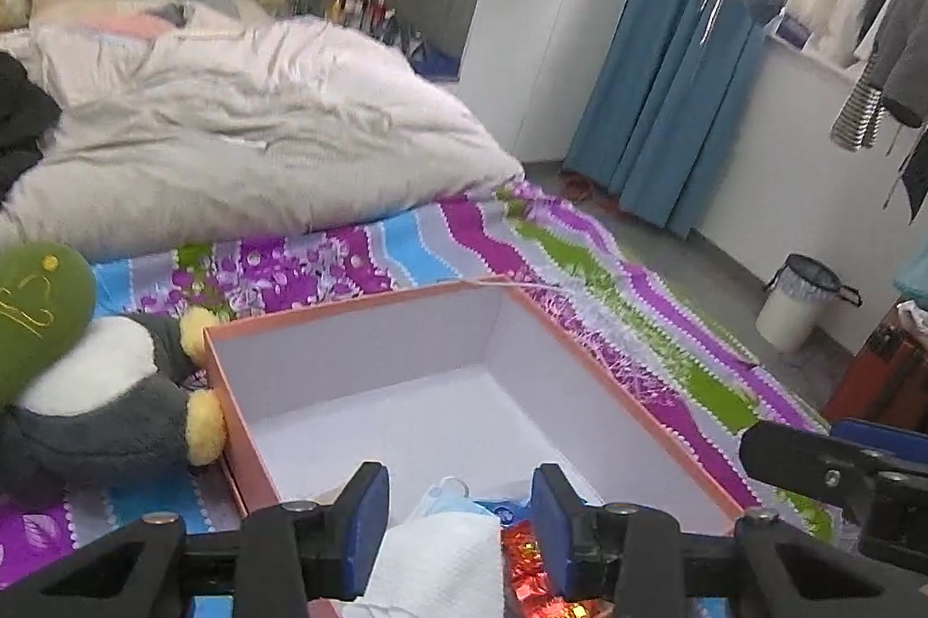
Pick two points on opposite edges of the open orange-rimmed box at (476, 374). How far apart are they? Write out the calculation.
Real size ≈ 19.8 cm
Edge pixels: (473, 488), (479, 286)
Apparent size = √((479 − 473)² + (488 − 286)²) = 202 px
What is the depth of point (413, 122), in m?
1.108
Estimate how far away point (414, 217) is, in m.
0.886
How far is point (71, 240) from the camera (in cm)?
58.9
